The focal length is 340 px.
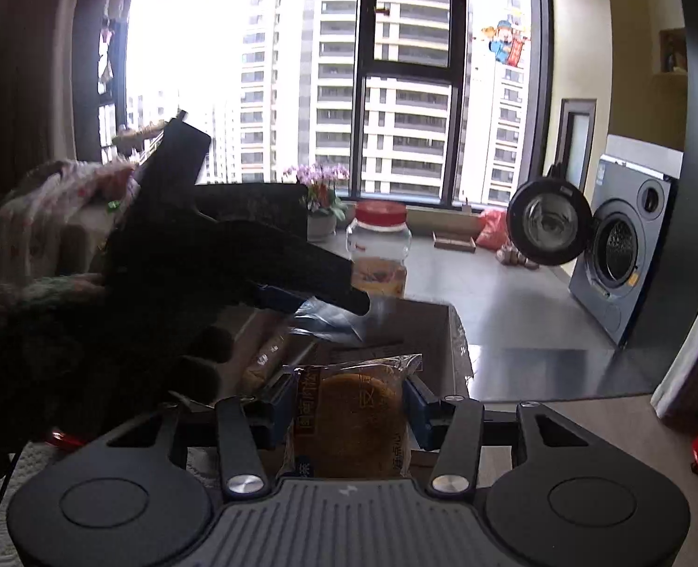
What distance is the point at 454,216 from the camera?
2.43 m

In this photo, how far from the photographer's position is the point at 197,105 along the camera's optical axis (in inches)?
90.69

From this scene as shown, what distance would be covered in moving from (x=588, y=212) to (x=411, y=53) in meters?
1.54

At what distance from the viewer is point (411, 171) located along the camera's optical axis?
2481 mm

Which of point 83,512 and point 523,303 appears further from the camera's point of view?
point 523,303

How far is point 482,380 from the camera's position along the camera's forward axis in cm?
114.4

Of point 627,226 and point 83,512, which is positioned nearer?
point 83,512

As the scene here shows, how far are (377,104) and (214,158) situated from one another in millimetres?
1322

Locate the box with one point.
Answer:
[437,339]

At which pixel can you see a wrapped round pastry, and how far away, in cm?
(353,414), 12.5 cm

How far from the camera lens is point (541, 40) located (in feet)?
5.85

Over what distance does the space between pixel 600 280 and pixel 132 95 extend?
3.58 meters

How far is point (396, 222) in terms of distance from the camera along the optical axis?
0.41 meters

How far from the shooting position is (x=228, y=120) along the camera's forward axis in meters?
2.37

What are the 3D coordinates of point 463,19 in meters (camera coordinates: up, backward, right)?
(1.870, -1.832, 0.801)

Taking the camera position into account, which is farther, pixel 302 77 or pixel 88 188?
pixel 302 77

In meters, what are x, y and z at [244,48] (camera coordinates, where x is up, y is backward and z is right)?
(1.768, -2.089, -0.772)

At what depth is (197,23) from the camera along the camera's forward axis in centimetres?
195.8

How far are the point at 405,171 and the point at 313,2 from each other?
1.49 meters
